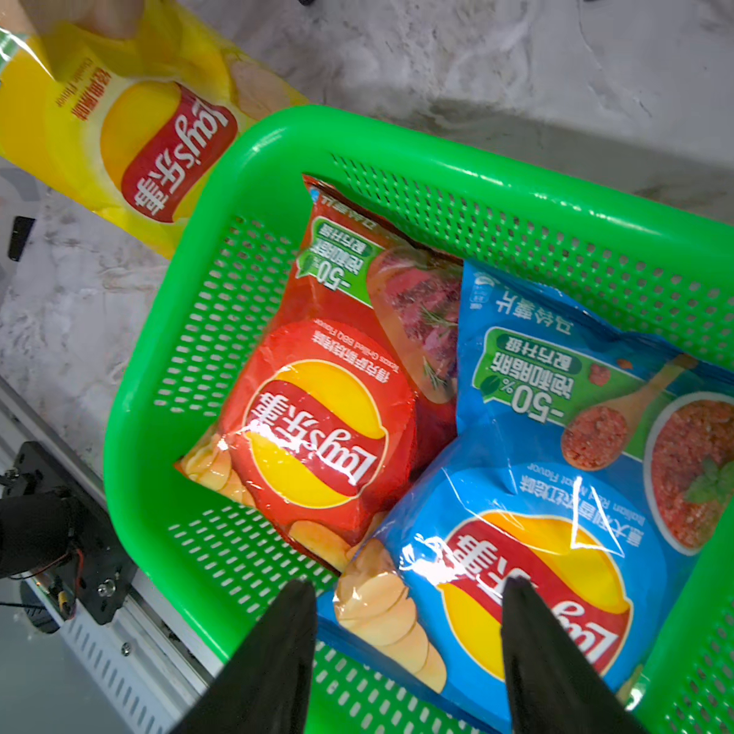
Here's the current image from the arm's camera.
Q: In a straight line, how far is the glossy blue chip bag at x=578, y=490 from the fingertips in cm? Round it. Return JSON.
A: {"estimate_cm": 11}
